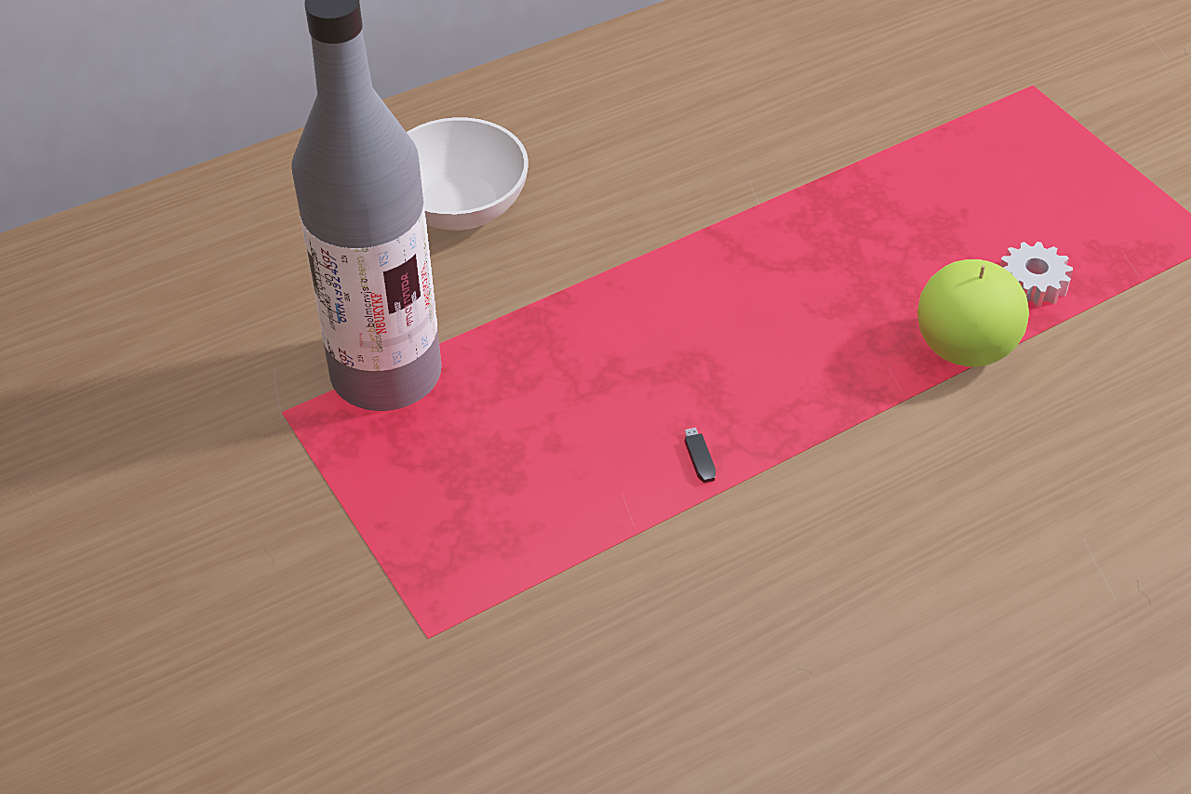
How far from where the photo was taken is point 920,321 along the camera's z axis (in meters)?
1.15

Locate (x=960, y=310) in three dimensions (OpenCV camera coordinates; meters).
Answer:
(0.238, -0.056, 1.125)

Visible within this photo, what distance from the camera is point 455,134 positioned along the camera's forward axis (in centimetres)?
129.1

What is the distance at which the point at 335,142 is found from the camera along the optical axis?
0.99 m

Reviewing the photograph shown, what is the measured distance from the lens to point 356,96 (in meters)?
0.98

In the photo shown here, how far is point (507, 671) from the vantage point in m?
1.01

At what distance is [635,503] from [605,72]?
1.434 feet

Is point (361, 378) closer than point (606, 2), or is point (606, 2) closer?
point (361, 378)

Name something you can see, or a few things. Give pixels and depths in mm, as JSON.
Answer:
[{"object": "gear", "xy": [1038, 271], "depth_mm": 1226}, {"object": "plug", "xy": [700, 456], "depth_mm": 1113}]

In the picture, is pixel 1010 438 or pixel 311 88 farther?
pixel 311 88

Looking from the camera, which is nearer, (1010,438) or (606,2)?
(1010,438)

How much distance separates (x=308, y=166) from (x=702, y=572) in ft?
1.12

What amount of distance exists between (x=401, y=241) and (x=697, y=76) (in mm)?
421

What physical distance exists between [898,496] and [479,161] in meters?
0.42

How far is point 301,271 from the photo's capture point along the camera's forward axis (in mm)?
1236

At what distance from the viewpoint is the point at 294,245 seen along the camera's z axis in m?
1.25

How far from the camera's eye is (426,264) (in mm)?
1086

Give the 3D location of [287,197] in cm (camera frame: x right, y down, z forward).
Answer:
(-23.0, -14.9, 128.8)
